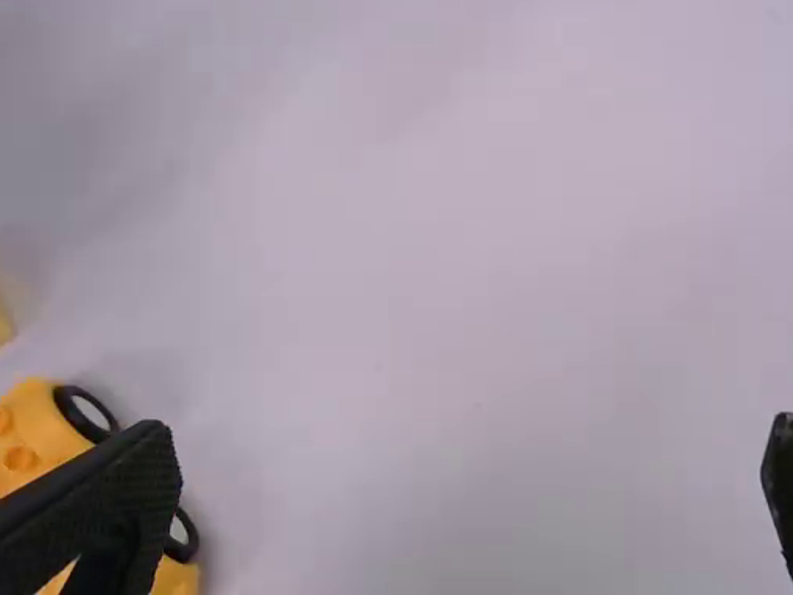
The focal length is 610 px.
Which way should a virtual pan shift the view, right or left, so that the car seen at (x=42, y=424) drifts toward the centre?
Left.
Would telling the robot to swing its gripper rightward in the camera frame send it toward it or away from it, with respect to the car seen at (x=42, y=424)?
Away from it.
